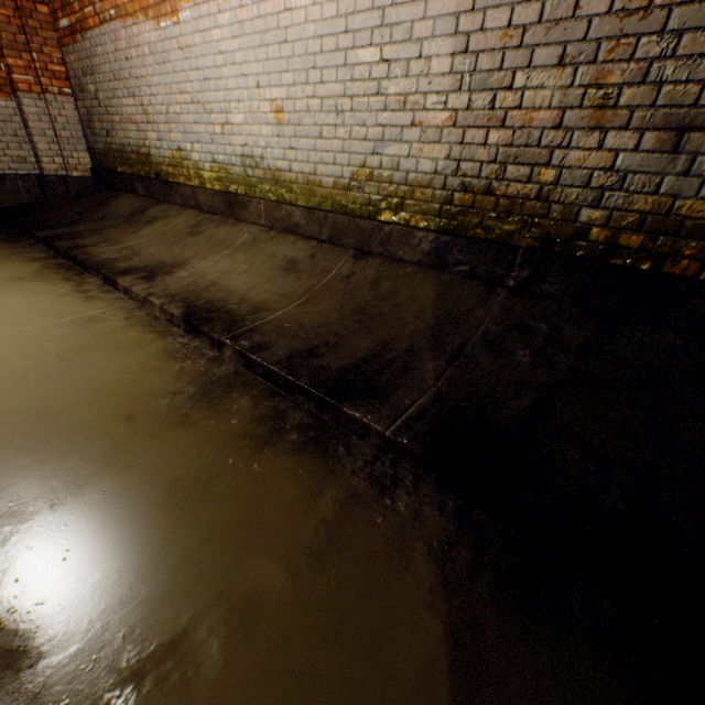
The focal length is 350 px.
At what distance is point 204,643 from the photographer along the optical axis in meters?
0.95

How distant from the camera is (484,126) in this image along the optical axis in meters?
2.17

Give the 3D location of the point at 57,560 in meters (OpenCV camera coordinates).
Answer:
(-0.94, 0.66, 1.12)

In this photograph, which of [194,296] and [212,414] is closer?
[212,414]

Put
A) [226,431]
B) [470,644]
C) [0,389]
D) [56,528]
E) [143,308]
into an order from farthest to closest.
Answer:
[143,308], [0,389], [226,431], [56,528], [470,644]

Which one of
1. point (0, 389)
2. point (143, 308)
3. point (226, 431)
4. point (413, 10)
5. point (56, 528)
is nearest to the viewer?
point (56, 528)

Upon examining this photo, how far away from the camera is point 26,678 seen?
2.87 ft

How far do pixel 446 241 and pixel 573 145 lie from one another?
85 centimetres

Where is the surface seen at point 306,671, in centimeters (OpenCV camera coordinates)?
(-12, 83, 92)

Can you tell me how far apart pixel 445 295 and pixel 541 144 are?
99 cm

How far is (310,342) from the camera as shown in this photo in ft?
7.16

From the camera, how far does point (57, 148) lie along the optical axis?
5.62 metres

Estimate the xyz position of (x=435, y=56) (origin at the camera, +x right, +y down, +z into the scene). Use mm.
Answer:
(519, -1845, 2199)

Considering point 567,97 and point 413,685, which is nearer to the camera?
point 413,685

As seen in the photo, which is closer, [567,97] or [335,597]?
[335,597]

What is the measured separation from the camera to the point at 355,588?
3.59 feet

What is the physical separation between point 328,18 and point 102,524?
11.0 feet

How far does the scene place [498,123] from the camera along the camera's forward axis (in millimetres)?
2117

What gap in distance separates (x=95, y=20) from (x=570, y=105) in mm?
5768

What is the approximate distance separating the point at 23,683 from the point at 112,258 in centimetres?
352

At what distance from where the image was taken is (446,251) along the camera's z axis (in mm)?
2496

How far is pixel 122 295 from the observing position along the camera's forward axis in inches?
119

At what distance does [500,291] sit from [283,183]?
234cm
